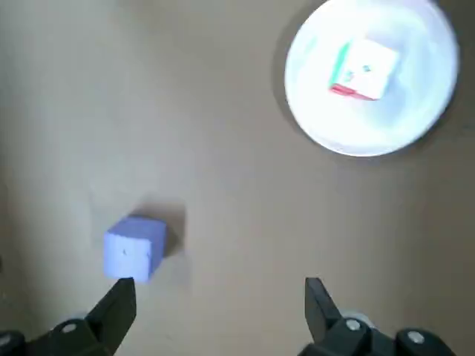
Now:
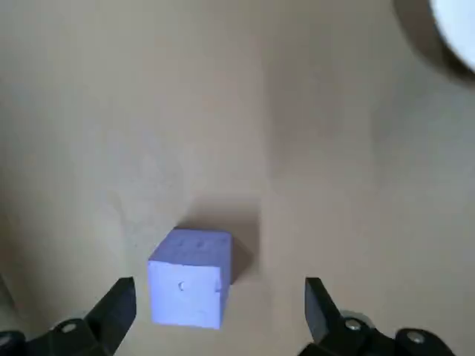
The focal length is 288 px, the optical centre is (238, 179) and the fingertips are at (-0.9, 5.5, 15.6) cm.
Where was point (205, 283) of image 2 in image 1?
[141, 250]
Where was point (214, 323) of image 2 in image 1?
[144, 277]
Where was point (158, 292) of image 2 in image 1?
[110, 254]
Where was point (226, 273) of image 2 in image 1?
[159, 248]
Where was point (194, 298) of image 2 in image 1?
[133, 260]
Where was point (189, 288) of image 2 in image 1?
[130, 253]
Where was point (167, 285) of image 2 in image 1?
[116, 250]
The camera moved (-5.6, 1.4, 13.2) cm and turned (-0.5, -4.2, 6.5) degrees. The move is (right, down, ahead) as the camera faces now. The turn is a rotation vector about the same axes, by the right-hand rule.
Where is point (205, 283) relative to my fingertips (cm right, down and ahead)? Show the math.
Match in image 1: (141, 250)
Lens distortion: small
Corrected for the turn = (141, 250) rotated by (0.5, 4.2, -6.5) degrees = (172, 255)
Parallax in x = 172 - 205 = -33 px
Pixels from centre = 172 - 238 = -66 px
Depth = (focal length × move right - pixels from centre × move ahead) / parallax = (288 × (-5.6) - (-66) × 13.2) / (-33) = (-1612.8 - (-871.2)) / (-33) = -741.6 / (-33) = 22.5 cm
Right of the camera = (x - centre x) × depth / focal length = (205 - 238) × 22.5 / 288 = -2.6 cm
Down from the camera = (y - centre y) × depth / focal length = (283 - 179) × 22.5 / 288 = 8.1 cm
Offset = (right, down, depth) - fingertips = (-2.6, 8.1, 22.5) - (-0.9, 5.5, 15.6) = (-1.7, 2.6, 6.9) cm
Between the fingers? no
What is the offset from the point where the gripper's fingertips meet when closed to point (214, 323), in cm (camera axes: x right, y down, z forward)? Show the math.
Match in image 1: (144, 277)
Lens distortion: small
Corrected for the turn = (144, 277) rotated by (0.5, 4.2, -6.5) degrees = (178, 281)
Parallax in y = 281 - 323 = -42 px
Pixels from centre = 281 - 179 = 102 px
Depth = (focal length × move down - pixels from centre × move ahead) / parallax = (288 × 1.4 - 102 × 13.2) / (-42) = (403.2 - 1346.4) / (-42) = -943.2 / (-42) = 22.5 cm
Right of the camera ≈ -1.9 cm
Down from the camera ≈ 11.4 cm
Offset = (right, down, depth) - fingertips = (-1.9, 11.4, 22.5) - (-0.9, 5.5, 15.6) = (-1.0, 5.9, 6.9) cm
Between the fingers? no
